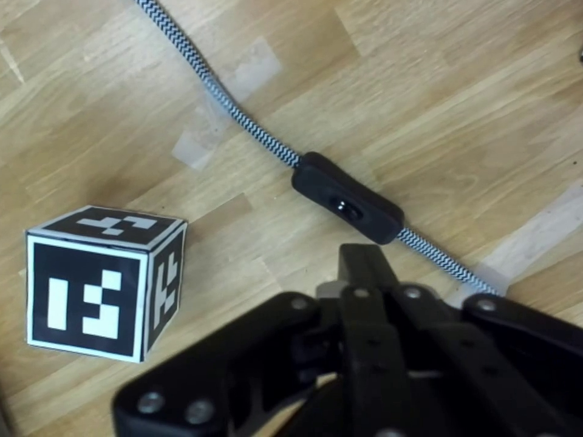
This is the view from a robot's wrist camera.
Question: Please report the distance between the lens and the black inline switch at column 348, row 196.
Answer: In camera coordinates, the black inline switch at column 348, row 196 has a depth of 8.2 inches.

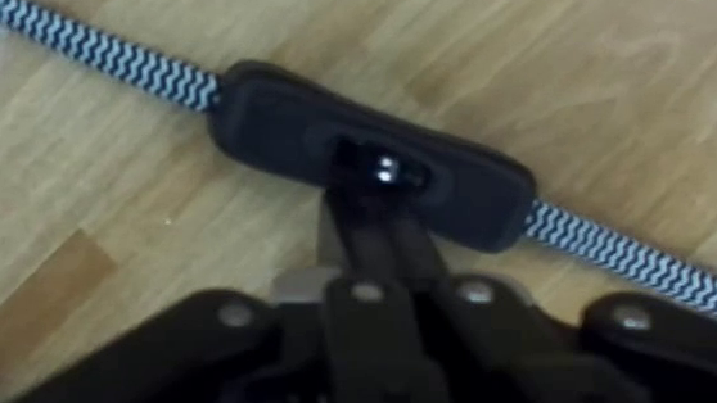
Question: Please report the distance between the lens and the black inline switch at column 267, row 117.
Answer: In camera coordinates, the black inline switch at column 267, row 117 has a depth of 6.4 inches.

